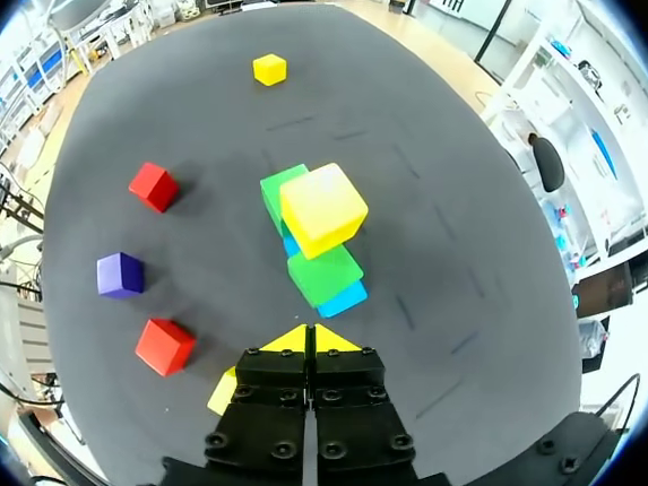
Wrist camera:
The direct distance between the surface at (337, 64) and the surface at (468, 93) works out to 2217mm.
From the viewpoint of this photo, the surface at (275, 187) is 135mm away.
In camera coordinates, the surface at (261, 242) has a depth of 184mm.
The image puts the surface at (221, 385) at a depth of 120mm.
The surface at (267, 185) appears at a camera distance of 135mm.
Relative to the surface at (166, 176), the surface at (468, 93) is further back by 1446mm.
